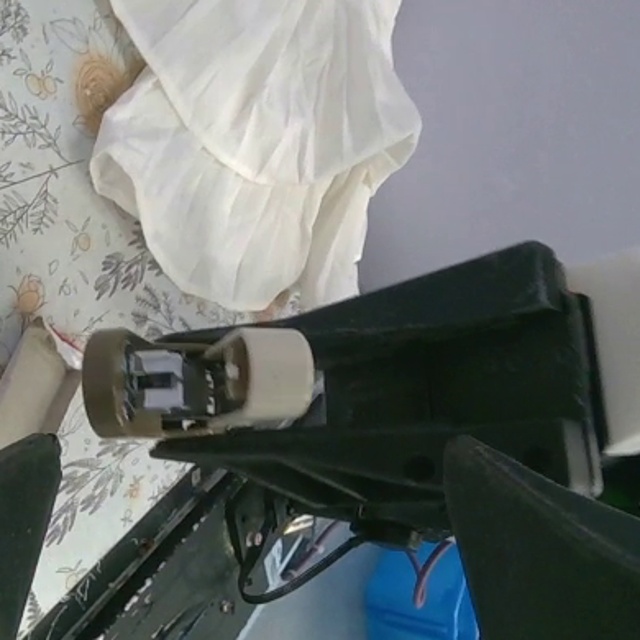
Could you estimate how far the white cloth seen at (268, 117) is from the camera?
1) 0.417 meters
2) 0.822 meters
1
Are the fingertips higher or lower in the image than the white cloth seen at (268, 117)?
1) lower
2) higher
1
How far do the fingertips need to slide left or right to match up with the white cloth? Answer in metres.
0.008 meters to the right
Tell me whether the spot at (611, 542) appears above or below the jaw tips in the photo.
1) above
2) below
2
